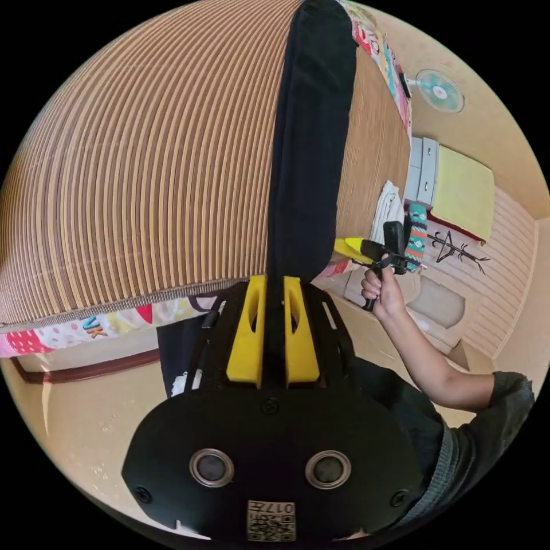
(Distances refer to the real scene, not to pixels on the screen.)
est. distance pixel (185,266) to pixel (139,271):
1.9 inches
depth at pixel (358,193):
14.2 inches
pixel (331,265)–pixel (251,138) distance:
12.4 inches
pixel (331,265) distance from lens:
15.0 inches
